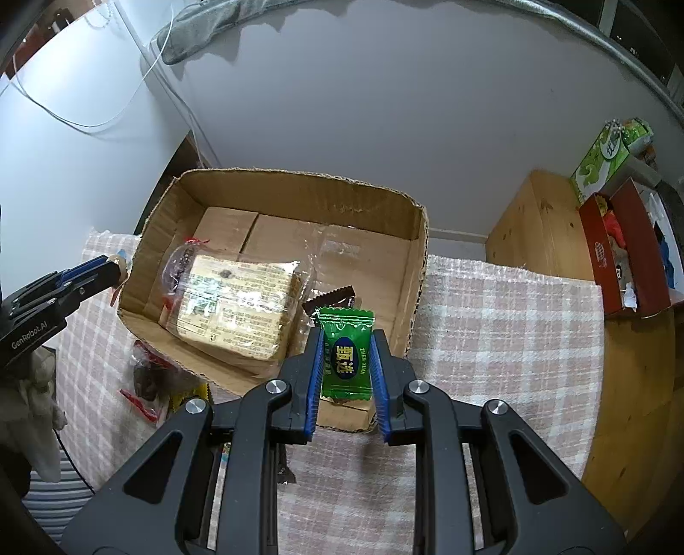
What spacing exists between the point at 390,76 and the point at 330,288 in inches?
18.27

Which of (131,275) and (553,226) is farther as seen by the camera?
(553,226)

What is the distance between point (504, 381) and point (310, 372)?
19.0 cm

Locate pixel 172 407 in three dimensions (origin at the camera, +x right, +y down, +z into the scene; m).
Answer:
(-0.175, 0.142, 0.200)

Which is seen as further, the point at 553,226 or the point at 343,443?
the point at 553,226

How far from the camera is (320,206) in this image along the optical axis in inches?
9.12

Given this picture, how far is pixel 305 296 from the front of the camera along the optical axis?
0.735ft

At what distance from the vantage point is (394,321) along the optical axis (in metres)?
0.209

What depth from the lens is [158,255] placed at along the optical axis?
0.232 metres

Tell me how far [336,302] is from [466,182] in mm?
657

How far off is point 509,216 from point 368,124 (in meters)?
0.522

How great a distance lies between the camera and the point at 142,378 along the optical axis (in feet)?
0.635

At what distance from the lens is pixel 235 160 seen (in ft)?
2.408

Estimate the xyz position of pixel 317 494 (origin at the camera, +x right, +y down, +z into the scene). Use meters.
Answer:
(-0.022, 0.195, 0.165)

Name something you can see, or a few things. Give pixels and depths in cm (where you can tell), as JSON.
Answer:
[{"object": "cardboard box", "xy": [285, 237], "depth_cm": 25.3}, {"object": "large clear-wrapped cracker pack", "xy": [240, 308]}, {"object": "green candy packet", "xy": [345, 354], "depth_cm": 11.3}]

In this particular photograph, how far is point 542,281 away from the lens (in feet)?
0.677

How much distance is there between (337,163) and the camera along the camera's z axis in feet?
2.316

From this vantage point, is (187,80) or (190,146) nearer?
(187,80)
